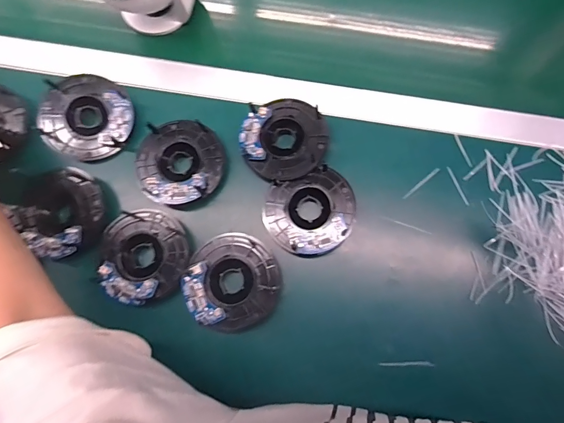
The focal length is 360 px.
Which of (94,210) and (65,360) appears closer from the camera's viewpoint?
(65,360)

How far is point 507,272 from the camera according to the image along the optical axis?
1.253 ft

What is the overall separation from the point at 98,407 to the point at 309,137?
0.310 meters

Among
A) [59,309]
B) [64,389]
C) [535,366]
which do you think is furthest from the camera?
[535,366]

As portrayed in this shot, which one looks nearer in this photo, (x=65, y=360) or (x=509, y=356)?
(x=65, y=360)

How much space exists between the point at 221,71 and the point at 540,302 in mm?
472

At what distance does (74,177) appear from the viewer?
41.6cm

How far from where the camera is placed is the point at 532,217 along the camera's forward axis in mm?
391

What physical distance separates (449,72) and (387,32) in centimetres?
24.2

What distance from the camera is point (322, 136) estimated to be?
405 millimetres

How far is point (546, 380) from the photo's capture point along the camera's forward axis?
1.168ft

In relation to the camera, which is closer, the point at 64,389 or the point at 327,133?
the point at 64,389

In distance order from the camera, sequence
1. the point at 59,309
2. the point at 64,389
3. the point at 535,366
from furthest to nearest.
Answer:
the point at 535,366 > the point at 59,309 > the point at 64,389

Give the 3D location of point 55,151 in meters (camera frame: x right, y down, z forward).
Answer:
(-0.267, -0.071, 0.447)

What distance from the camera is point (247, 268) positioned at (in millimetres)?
397

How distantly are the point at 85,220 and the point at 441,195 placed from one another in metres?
0.410

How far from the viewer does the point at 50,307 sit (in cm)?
30.2

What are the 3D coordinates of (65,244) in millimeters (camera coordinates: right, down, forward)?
(-232, 35, 406)

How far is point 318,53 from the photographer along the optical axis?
1.182m

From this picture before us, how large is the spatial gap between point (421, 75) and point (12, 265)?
1.179 meters

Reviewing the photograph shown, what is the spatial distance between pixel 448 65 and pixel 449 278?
93.6 centimetres

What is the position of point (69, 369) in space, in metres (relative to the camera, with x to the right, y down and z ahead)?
(-0.132, 0.099, 0.235)

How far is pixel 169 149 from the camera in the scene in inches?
16.87
